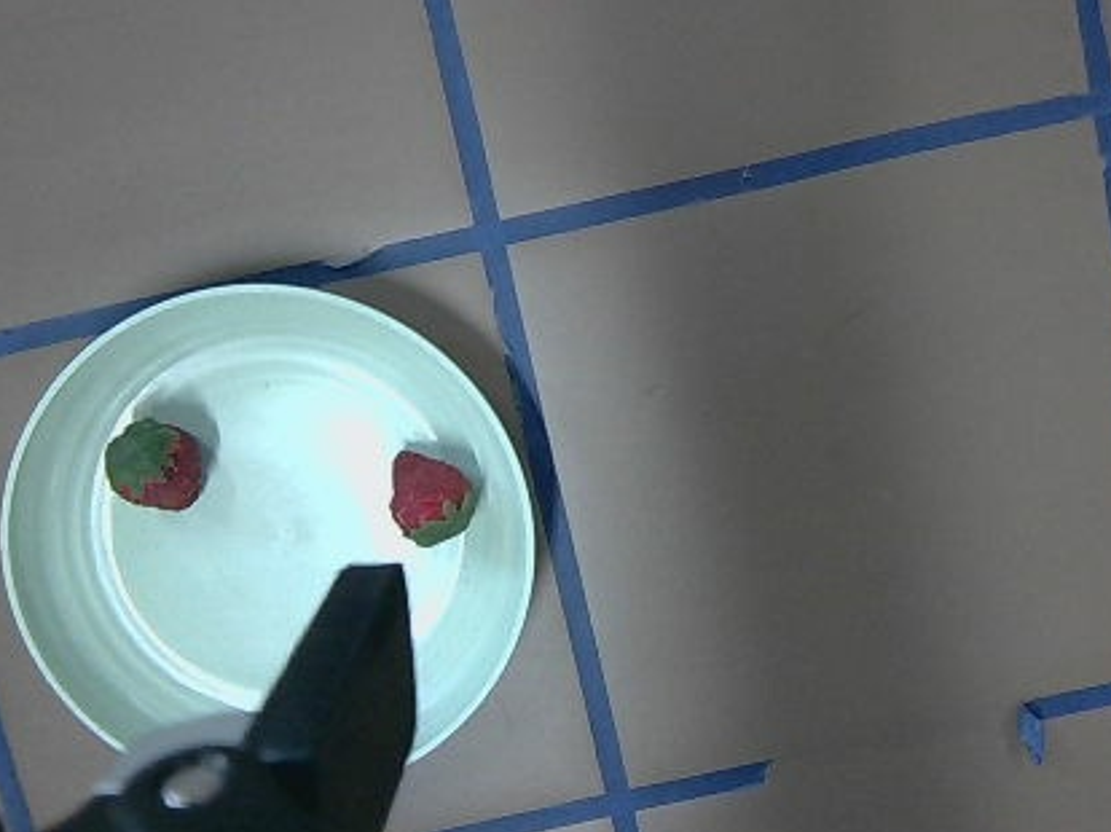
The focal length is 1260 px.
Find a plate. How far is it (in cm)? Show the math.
Pixel: (275, 589)
Opposite edges: (2, 511), (533, 530)
Apparent size = √((533 − 2)² + (530 − 511)²) = 531 px
Physical size ≈ 19.8 cm
Distance = focal length × physical size ÷ apparent size = 1260 × 19.8 ÷ 531 = 47.0 cm
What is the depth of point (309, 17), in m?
0.464
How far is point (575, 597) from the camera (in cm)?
49.9
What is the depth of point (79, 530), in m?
0.479
